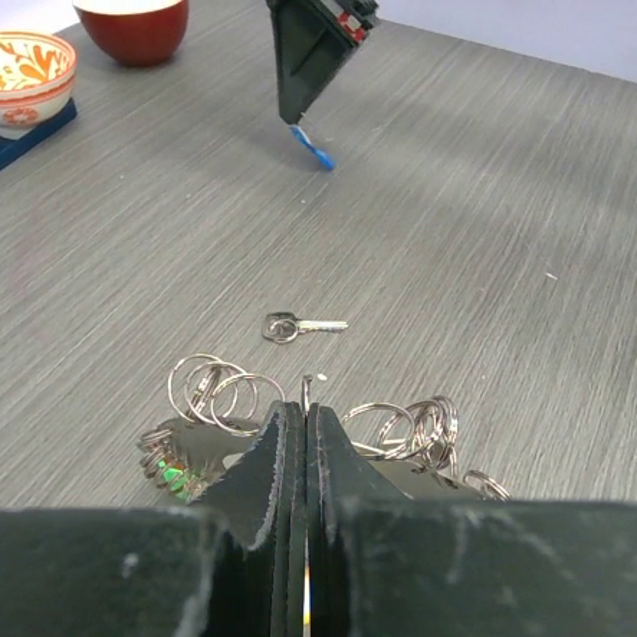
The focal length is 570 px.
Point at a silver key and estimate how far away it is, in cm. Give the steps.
Position in the image: (282, 327)
Opposite edges: (263, 327), (345, 327)
Apparent size = 345 - 263 = 82 px
True size ≈ 5.1 cm
Distance = focal length · true size / apparent size = 570 · 5.1 / 82 = 35.5 cm
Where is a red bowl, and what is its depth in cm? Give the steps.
Position in the image: (138, 32)
Opposite edges: (86, 33), (184, 33)
Apparent size = 184 - 86 = 98 px
True size ≈ 9.4 cm
Distance = focal length · true size / apparent size = 570 · 9.4 / 98 = 54.7 cm
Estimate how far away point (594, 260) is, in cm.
40.5
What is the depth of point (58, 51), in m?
0.49
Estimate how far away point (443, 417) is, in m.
0.31
